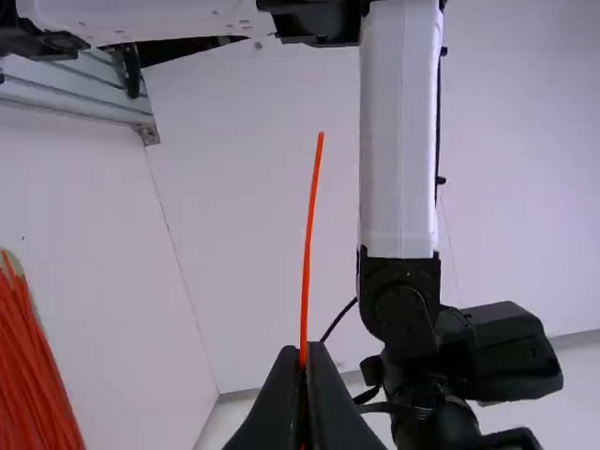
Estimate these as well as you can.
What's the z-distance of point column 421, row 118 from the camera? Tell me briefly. Close to 249 mm.
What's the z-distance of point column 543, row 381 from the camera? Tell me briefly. Close to 262 mm.
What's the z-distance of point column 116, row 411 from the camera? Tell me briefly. Close to 548 mm.
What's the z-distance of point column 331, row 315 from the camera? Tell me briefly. Close to 843 mm.
